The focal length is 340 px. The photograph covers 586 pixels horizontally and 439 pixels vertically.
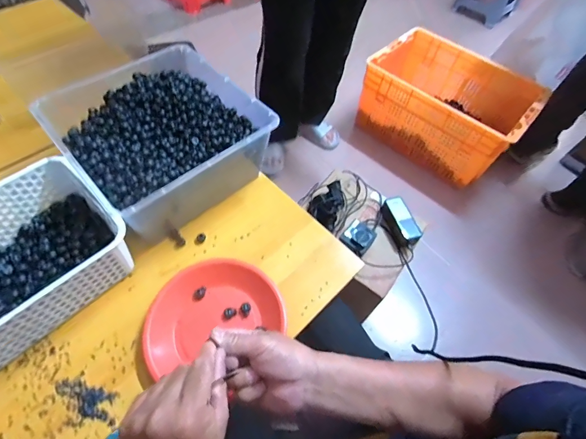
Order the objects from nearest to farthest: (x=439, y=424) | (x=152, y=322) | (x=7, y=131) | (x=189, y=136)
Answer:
(x=439, y=424) < (x=152, y=322) < (x=189, y=136) < (x=7, y=131)

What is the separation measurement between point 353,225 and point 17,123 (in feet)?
2.60

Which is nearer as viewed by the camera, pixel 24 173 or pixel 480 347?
pixel 24 173

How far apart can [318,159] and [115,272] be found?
974 mm

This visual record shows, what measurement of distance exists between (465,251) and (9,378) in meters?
1.23

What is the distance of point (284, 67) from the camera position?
1.15 meters

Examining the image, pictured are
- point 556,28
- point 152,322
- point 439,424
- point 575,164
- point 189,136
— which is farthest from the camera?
point 575,164

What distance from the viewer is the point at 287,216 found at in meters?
0.63

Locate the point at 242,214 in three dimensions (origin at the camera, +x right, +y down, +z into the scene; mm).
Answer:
(-93, -11, 624)

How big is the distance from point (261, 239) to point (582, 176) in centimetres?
158.4

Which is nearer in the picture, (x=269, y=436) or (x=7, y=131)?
(x=269, y=436)

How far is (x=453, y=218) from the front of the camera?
4.115 ft

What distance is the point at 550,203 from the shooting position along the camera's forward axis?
135.7cm

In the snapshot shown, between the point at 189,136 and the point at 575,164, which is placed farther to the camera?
the point at 575,164

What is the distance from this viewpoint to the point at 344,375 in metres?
0.39

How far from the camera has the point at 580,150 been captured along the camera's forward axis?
1.40 m

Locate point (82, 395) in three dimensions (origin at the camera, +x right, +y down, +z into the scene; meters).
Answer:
(-0.274, 0.227, 0.465)

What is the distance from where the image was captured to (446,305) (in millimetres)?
1201

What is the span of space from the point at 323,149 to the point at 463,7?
1615 millimetres

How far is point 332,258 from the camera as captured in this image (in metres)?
0.59

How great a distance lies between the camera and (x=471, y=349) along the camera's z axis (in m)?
1.16

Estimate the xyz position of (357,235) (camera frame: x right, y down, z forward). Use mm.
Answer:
(162, 38, 867)

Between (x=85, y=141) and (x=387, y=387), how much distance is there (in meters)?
0.57
